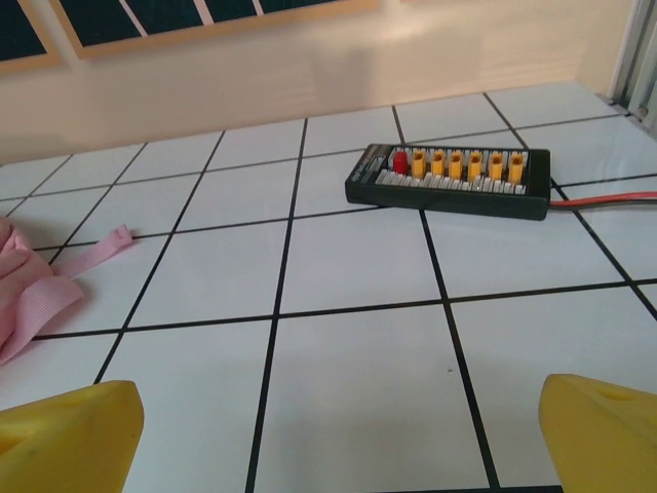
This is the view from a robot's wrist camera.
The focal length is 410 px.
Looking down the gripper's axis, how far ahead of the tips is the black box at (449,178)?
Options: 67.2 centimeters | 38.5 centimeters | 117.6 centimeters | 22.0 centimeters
22.0 centimeters
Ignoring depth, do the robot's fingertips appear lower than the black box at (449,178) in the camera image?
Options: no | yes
yes
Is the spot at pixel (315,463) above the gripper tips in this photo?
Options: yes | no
no
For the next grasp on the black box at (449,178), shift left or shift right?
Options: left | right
right
